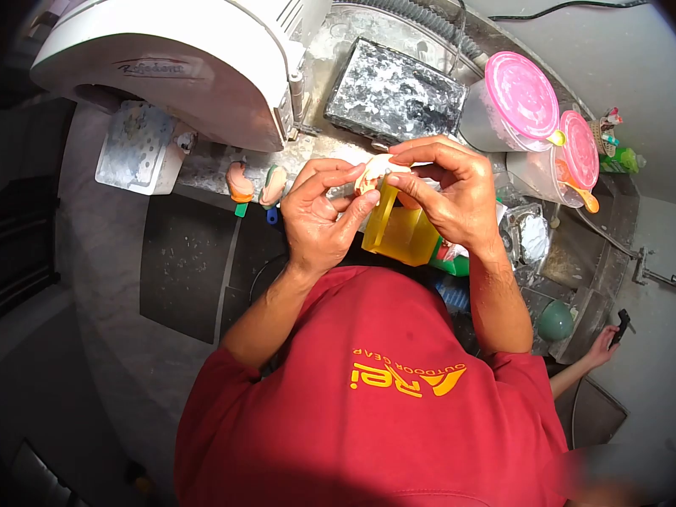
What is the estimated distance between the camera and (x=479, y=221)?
8.52 inches

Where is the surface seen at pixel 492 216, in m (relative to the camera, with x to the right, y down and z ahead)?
(0.147, -0.037, 0.216)

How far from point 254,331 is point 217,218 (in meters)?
1.118

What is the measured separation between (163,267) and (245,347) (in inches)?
51.32

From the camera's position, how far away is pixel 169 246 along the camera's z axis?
49.41 inches

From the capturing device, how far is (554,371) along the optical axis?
1.825 feet

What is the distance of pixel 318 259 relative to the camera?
26.9 centimetres

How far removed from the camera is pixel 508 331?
11.17 inches

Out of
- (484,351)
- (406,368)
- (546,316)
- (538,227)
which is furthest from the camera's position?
(546,316)

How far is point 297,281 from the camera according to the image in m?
0.290

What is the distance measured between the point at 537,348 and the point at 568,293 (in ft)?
0.673

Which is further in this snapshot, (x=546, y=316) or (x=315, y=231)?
(x=546, y=316)

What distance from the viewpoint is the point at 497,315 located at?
0.922 feet

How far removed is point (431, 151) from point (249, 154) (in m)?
0.326

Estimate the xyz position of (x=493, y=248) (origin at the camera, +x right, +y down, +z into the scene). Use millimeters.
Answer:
(159, -7, 231)

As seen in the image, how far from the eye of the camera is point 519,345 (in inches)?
11.32

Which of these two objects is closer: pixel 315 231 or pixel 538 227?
pixel 315 231

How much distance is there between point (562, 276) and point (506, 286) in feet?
2.693

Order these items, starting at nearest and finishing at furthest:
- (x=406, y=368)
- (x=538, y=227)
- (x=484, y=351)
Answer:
(x=406, y=368) → (x=484, y=351) → (x=538, y=227)

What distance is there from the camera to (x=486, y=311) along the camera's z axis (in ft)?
0.959

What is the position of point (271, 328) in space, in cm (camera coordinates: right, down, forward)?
(-8.8, 9.7, 32.4)

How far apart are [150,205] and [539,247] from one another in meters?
1.667

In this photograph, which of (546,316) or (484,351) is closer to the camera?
(484,351)
